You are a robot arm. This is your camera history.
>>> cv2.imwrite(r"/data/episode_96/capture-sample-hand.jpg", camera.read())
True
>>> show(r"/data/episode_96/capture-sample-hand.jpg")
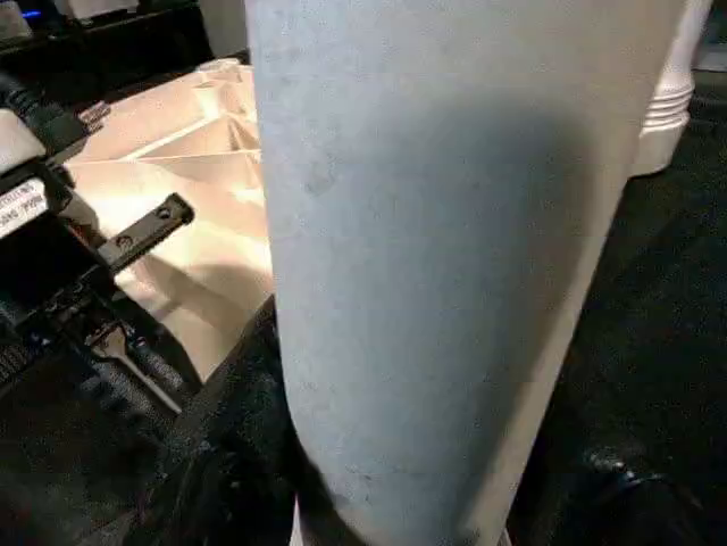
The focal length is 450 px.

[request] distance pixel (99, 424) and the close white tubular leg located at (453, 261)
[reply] About 21.6 cm.
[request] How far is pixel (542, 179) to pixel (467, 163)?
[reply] I'd say 0.8 cm.
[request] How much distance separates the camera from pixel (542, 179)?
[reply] Around 4.6 cm.
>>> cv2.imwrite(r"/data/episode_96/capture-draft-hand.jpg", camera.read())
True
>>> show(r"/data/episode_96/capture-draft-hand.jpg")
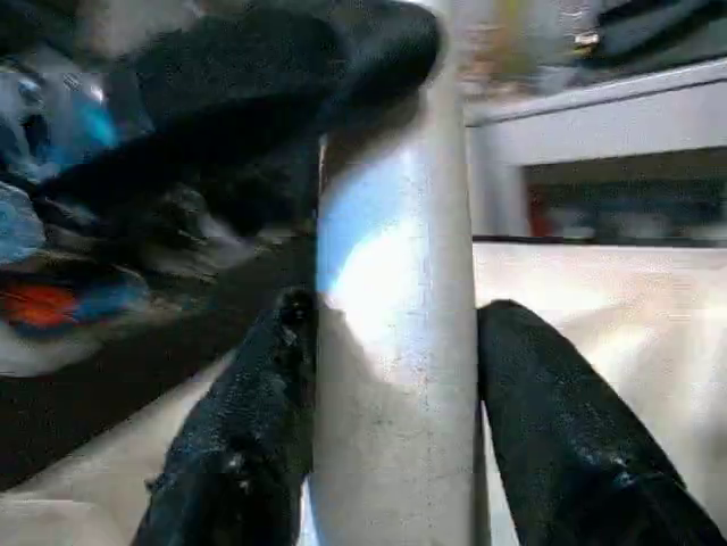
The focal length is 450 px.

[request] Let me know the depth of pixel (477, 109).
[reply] Its depth is about 62.7 cm.
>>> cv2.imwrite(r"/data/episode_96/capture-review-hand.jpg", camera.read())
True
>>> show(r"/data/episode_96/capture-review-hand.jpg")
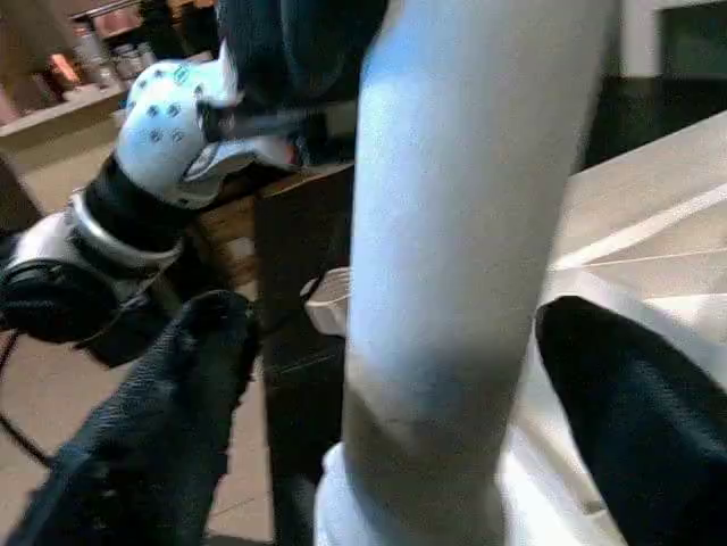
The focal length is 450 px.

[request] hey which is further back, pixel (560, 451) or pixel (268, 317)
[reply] Farther: pixel (268, 317)
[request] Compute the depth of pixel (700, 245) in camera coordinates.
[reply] 34.4 cm.
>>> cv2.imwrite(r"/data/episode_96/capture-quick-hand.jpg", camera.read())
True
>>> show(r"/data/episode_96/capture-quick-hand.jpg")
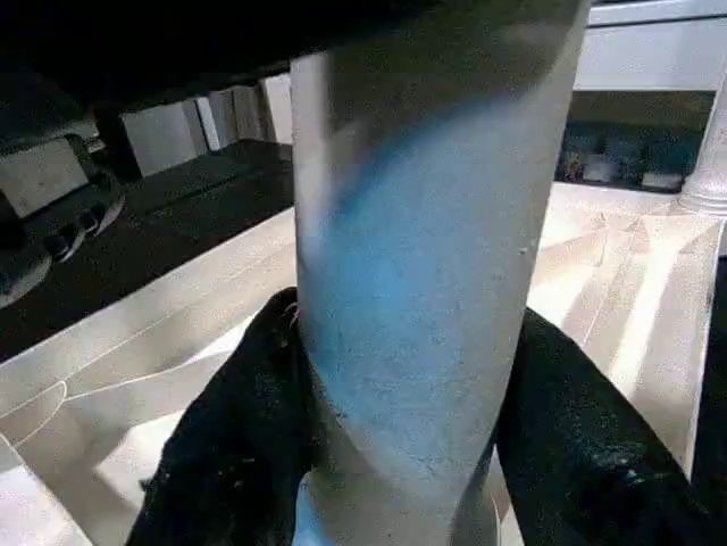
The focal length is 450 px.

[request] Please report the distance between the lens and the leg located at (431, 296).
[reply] 6.7 cm, roughly.
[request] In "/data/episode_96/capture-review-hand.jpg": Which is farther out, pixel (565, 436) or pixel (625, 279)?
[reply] Looks like pixel (625, 279).
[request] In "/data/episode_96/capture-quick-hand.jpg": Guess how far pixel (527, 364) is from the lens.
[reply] It's roughly 8.2 cm from the lens.
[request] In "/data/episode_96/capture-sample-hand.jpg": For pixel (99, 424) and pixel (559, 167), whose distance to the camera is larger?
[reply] Pixel (99, 424), by depth.
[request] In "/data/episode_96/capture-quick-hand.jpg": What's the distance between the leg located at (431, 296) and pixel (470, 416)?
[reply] My estimate is 2.7 cm.
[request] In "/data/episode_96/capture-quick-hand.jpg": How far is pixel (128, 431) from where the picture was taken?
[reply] 25.1 cm or so.
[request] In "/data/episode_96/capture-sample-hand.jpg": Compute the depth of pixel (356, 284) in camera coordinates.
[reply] Approximately 5.4 cm.
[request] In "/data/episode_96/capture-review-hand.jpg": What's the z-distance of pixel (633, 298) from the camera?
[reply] Roughly 31.1 cm from the viewpoint.
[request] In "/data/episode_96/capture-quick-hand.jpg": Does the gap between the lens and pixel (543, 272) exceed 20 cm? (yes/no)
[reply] yes
